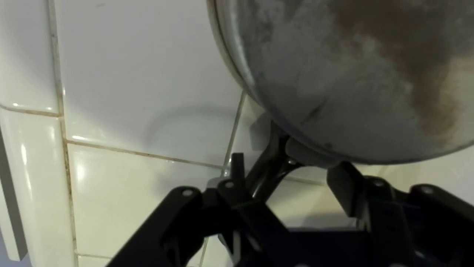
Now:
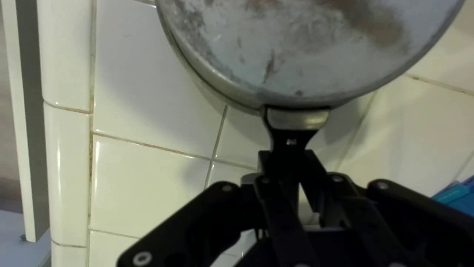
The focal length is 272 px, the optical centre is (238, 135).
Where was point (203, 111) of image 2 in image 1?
[211, 108]
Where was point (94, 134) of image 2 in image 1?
[68, 143]
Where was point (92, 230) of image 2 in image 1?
[79, 255]
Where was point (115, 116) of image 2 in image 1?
[94, 118]
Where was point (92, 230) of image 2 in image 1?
[80, 255]
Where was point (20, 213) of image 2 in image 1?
[15, 207]
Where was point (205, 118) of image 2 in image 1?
[214, 116]
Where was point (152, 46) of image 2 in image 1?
[138, 21]
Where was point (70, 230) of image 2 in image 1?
[53, 255]
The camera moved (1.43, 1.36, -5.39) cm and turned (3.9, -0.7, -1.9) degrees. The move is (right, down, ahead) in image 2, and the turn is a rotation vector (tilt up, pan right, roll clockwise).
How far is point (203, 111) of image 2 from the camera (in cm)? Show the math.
In image 1: (211, 108)
Lens distortion: small
With the camera's turn undone = (211, 108) rotated by (-3.9, 0.7, 1.9) degrees = (215, 126)
Shift in y = 126 − 111 = 15 px
Pixels from centre = 126 − 135 = -9 px
Depth = (focal length × move down − pixels from centre × move ahead) ÷ shift = (272 × 1.36 − (-9) × (-5.39)) ÷ 15 = (369.92 − 48.51) ÷ 15 = 321.41 ÷ 15 = 21.4 cm
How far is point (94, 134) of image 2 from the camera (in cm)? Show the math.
In image 1: (68, 143)
Lens distortion: small
With the camera's turn undone = (68, 143) rotated by (-3.9, 0.7, 1.9) degrees = (72, 156)
Shift in x = 72 − 94 = -22 px
Pixels from centre = 72 − 238 = -166 px
Depth = (focal length × move right − pixels from centre × move ahead) ÷ shift = (272 × 1.43 − (-166) × (-5.39)) ÷ (-22) = (388.96 − 894.74) ÷ (-22) = -505.78 ÷ (-22) = 23.0 cm
